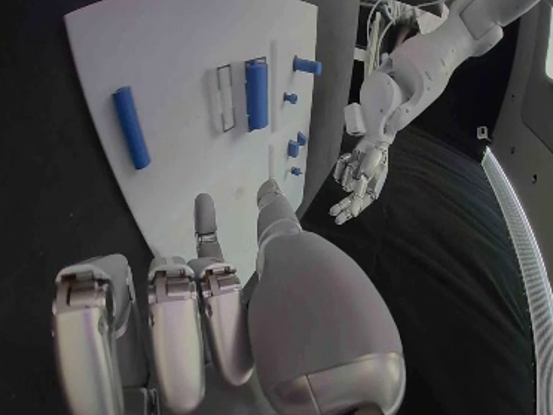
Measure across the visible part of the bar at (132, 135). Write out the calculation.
Real span ≈ 5.1 cm
Endpoints: (119, 88), (141, 168)
Span in pixels = √((141 - 119)² + (168 - 88)²) = 83 px
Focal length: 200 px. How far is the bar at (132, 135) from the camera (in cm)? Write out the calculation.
Depth = focal length · real span / span in pixels = 200 · 5.1 / 83 = 12.3 cm
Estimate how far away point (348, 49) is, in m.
0.489
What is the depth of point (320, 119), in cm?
46.9
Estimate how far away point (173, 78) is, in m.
0.141
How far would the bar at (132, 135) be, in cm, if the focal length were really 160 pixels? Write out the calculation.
Depth = focal length · real span / span in pixels = 160 · 5.1 / 83 = 9.8 cm
